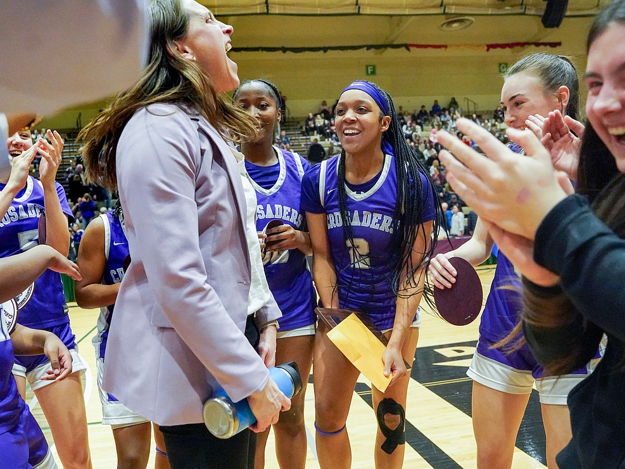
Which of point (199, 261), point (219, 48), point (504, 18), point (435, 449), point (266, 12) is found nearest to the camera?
point (199, 261)

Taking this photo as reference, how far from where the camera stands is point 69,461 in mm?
2459

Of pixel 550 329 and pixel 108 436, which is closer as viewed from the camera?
pixel 550 329

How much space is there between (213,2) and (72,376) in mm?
12782

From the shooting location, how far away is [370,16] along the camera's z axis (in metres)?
18.0

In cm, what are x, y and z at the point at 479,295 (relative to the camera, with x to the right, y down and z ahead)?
(63, 23, 208)

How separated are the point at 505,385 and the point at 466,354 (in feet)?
10.8

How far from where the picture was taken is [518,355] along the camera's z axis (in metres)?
2.14

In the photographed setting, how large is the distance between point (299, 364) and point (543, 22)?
594 inches

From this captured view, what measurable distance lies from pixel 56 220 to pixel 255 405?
1601 mm

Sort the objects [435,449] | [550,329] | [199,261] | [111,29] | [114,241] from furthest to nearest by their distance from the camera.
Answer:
[435,449] → [114,241] → [199,261] → [550,329] → [111,29]

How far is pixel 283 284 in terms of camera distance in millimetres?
2811

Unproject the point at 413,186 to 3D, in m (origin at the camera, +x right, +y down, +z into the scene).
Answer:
(0.48, -0.23, 2.62)

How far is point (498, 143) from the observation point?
83 cm

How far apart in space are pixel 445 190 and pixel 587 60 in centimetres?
1456

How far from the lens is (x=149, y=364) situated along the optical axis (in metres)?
1.35

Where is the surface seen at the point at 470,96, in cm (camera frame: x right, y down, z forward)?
(567, -496, 1977)

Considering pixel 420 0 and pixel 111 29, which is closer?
pixel 111 29

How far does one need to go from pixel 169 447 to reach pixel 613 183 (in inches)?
46.9

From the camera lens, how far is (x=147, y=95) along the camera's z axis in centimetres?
146

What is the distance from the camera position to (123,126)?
4.83 feet

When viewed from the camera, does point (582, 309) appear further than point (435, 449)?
No

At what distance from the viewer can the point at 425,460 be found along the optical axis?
10.2ft
